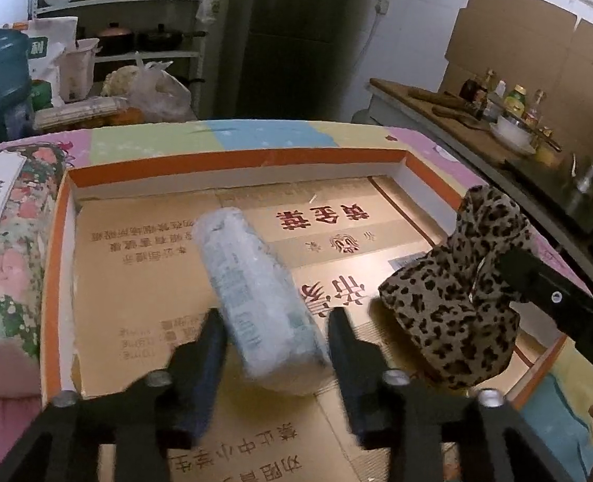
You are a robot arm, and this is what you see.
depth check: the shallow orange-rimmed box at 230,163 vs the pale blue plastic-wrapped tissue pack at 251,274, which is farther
the shallow orange-rimmed box

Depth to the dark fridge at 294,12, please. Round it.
144 centimeters

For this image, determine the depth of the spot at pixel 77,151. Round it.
24 centimeters

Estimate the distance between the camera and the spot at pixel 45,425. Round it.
5 centimeters

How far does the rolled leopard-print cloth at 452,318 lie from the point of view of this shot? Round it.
15 centimeters

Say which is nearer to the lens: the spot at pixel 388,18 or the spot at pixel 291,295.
the spot at pixel 291,295

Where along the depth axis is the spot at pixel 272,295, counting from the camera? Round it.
11 centimeters

